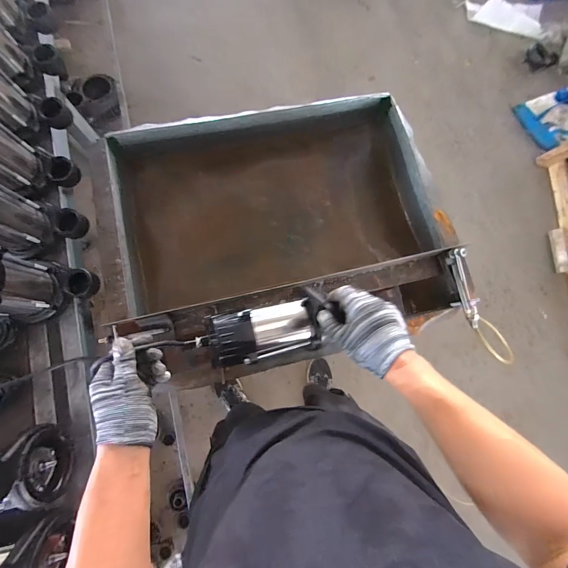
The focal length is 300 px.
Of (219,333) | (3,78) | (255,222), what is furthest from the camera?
(255,222)

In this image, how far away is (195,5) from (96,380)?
2068 millimetres

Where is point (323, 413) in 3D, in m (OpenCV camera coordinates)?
(0.059, 0.191, 0.439)

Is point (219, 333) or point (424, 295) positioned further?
point (424, 295)

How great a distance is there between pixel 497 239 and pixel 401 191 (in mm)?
1039

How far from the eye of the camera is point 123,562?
310 mm

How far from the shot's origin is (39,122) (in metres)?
0.630

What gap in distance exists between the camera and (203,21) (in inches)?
63.19

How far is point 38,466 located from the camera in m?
0.475

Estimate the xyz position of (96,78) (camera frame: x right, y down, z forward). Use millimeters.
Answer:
(-844, -929, 1341)

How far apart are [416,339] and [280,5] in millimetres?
1925

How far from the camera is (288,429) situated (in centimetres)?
41.8

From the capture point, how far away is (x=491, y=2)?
1545mm

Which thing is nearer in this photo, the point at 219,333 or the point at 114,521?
the point at 114,521

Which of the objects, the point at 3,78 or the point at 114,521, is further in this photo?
the point at 3,78

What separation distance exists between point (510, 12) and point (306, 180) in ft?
5.586

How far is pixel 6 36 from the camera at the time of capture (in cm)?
59.6

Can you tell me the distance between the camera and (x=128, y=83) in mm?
1438

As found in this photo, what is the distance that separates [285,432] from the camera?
41.5 cm

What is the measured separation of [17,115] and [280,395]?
3.897 feet

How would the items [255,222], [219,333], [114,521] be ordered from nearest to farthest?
[114,521] < [219,333] < [255,222]

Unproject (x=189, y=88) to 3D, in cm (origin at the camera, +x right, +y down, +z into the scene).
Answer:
(-49.8, -102.5, 156.0)

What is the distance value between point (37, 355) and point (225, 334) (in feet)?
1.313
